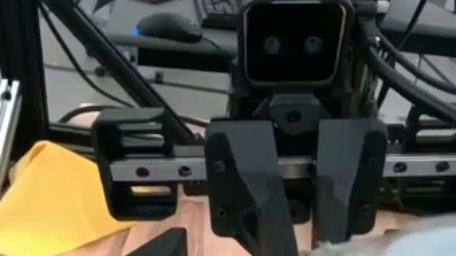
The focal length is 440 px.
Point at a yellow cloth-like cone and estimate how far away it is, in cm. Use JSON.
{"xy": [51, 217], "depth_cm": 42.3}
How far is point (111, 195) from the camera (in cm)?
21.4
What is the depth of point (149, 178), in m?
0.208
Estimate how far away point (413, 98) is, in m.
0.194
